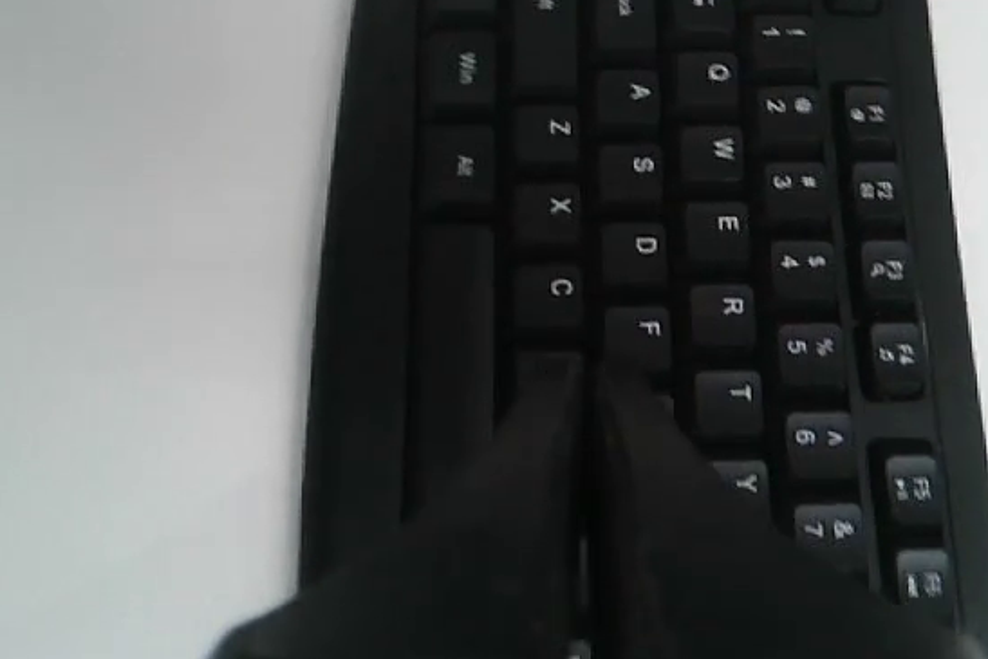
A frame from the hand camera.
Please give the horizontal and the vertical move that line up the jaws with the keyboard seen at (651, 148).
1.7 centimeters right, 1.8 centimeters up
Is the space bar seen at (454, 313) within 4 centimeters of the gripper's line of approach?
Yep
what's the forward distance to the keyboard seen at (651, 148) from the fingertips along the gripper's pointing direction
9.5 centimeters
Depth estimate for the space bar seen at (454, 313), please.
19.1 centimeters
